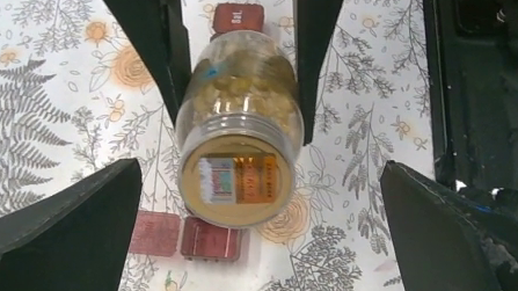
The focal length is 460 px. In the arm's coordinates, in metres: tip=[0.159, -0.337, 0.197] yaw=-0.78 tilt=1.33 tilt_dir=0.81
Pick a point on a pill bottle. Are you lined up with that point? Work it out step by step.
Pill bottle: at (240, 121)
Spot straight below the gripper: (261, 171)
Offset right in the image: about -0.006 m
Offset up in the image: about 0.014 m
Image right, in the arm's axes = (cos(yaw), sin(yaw)) = (cos(-0.78), sin(-0.78)) = (0.711, -0.703)
Image up, in the arm's axes = (-sin(yaw), cos(yaw)) = (0.703, 0.711)
Move = offset right * image right + offset up * image up = -0.006 * (0.711, -0.703) + 0.014 * (0.703, 0.711) = (0.006, 0.014) m
New position = tip + move = (0.159, -0.337) + (0.006, 0.014) = (0.165, -0.323) m
Length of the move = sqrt(0.006^2 + 0.014^2) = 0.015 m
Lined up (within 0.02 m)? 0.015 < 0.02, so yes
